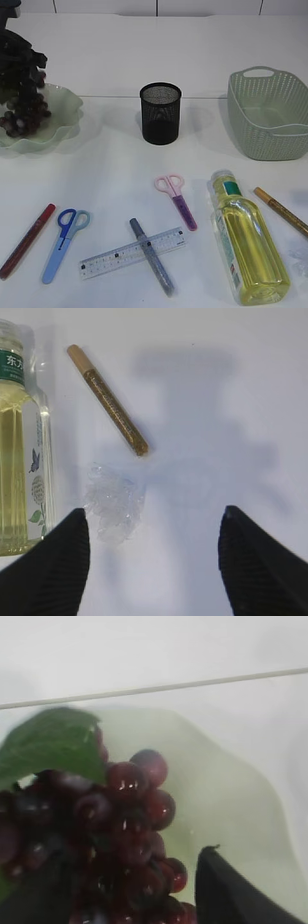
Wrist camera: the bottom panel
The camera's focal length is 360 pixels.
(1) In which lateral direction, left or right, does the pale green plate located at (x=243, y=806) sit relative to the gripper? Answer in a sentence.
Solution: Horizontally, the pale green plate located at (x=243, y=806) is offset from the gripper to the right.
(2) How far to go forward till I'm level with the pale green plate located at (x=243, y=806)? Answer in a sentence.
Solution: To be level with the pale green plate located at (x=243, y=806), the gripper must still advance 5 in.
